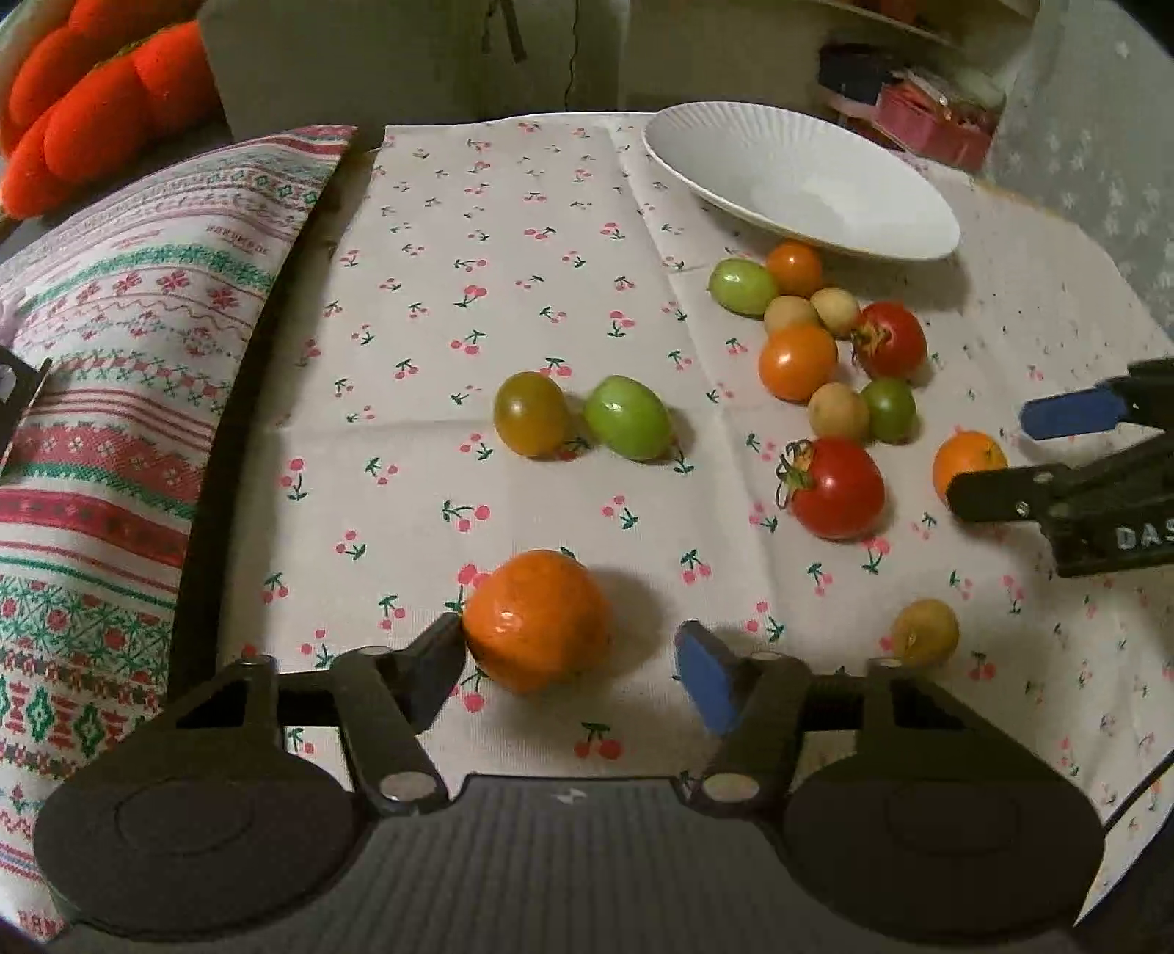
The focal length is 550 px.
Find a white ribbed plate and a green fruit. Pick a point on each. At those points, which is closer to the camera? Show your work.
White ribbed plate: pixel (792, 173), depth ≈ 33.8 cm
Green fruit: pixel (625, 415), depth ≈ 19.4 cm
Comparison: 19.4 < 33.8
Answer: green fruit
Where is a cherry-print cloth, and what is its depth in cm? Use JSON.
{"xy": [495, 249], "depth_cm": 29.2}
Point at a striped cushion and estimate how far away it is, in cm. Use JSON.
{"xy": [144, 296], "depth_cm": 17.6}
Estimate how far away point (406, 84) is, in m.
0.323
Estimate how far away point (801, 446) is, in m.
0.186
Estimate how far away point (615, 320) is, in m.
0.256
